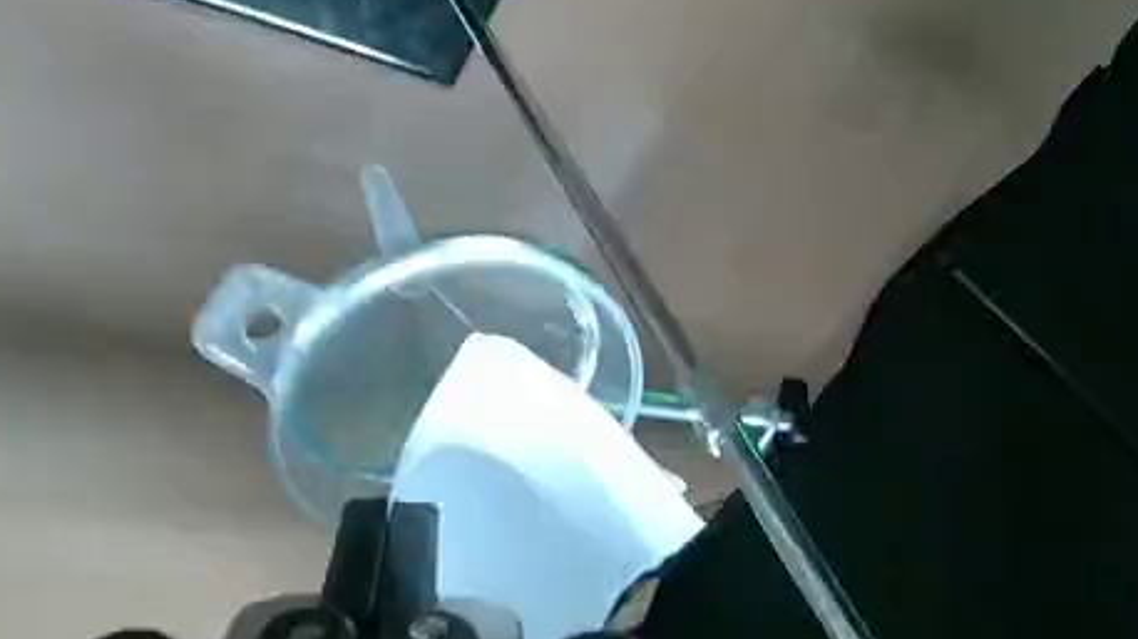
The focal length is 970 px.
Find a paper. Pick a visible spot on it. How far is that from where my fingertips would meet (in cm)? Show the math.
Where the fingertips would meet: at (395, 545), depth ≈ 15.6 cm
Paper: at (557, 513), depth ≈ 17.5 cm
Forward = object depth - fingertip depth = 17.5 - 15.6 = 1.9 cm
Right of the fingertips ≈ 2.8 cm
Down from the fingertips ≈ 0.1 cm
Total distance = √(forward² + right² + down²) = √(1.9² + 2.8² + 0.1²) = 3.4 cm
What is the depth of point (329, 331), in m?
0.207
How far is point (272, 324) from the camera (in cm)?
22.1
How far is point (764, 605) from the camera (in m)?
0.892
